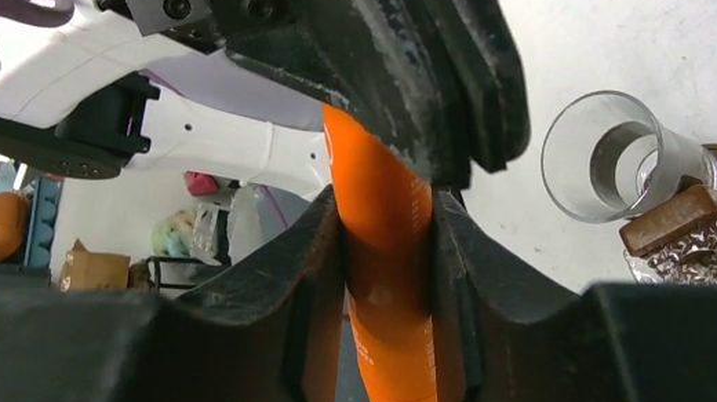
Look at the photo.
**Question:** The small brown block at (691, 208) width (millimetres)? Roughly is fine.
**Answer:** 21 millimeters

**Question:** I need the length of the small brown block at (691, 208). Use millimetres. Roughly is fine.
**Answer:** 58 millimeters

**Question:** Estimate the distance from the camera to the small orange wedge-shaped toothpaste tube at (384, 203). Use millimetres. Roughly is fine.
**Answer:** 111 millimeters

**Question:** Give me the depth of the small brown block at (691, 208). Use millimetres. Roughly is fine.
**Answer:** 312 millimeters

